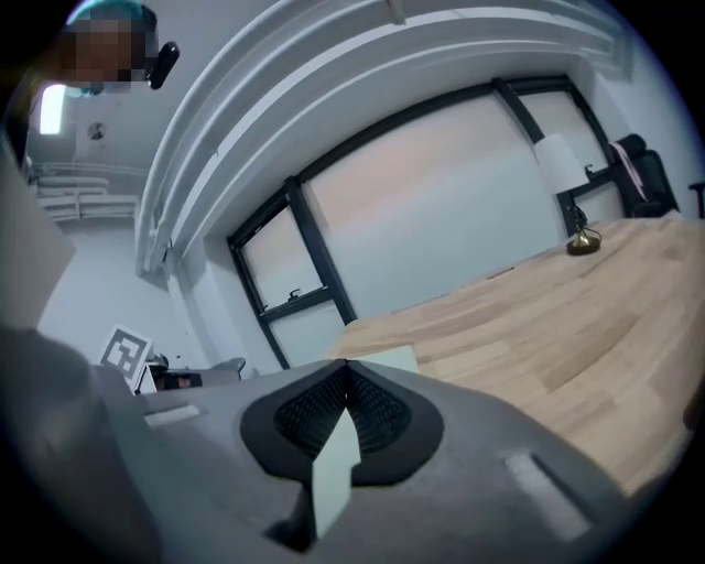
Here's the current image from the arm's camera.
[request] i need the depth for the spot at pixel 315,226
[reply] 1084 mm
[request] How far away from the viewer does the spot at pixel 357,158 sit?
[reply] 922 mm
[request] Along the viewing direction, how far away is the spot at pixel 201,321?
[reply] 1402 mm
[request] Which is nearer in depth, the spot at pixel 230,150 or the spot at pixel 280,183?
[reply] the spot at pixel 230,150
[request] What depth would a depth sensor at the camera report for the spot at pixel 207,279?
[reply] 1208 mm
